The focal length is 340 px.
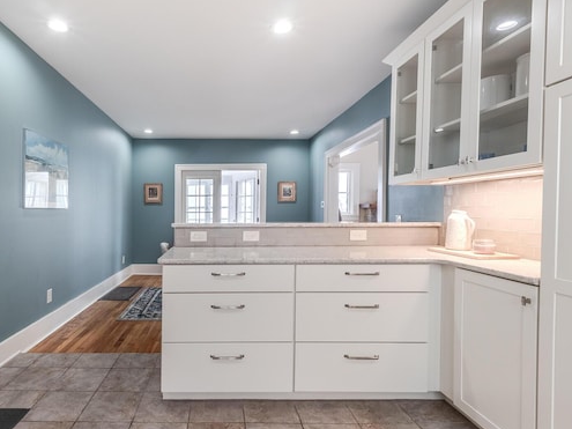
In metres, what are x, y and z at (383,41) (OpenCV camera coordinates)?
(0.73, -1.31, 2.66)

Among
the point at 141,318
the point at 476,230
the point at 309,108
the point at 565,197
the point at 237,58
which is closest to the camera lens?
the point at 565,197

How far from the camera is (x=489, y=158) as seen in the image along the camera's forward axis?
68.4 inches

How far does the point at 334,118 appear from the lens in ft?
16.0

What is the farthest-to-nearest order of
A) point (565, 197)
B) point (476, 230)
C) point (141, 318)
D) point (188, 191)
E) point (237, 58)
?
point (188, 191) > point (141, 318) > point (237, 58) > point (476, 230) > point (565, 197)

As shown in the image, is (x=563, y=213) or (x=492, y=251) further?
(x=492, y=251)

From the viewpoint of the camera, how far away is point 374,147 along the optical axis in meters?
6.70

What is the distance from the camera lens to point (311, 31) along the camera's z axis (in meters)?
2.49

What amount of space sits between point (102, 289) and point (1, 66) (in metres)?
2.88

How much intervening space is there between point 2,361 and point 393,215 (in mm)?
3286

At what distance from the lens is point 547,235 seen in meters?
1.35

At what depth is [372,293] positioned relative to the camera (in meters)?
1.97

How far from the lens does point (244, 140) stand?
617cm

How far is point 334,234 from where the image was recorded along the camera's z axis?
8.12 feet

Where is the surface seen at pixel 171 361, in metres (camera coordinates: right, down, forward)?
(-0.64, 0.82, 1.89)

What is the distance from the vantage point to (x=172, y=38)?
2.53 m

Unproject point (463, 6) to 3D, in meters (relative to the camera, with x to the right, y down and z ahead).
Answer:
(0.92, -1.08, 1.85)

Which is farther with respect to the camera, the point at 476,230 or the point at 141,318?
the point at 141,318

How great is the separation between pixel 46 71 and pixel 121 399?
2.79 meters

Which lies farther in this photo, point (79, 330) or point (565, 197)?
point (79, 330)

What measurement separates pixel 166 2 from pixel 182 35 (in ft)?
1.30

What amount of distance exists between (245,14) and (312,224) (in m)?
1.47

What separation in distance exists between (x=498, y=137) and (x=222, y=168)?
4895 mm
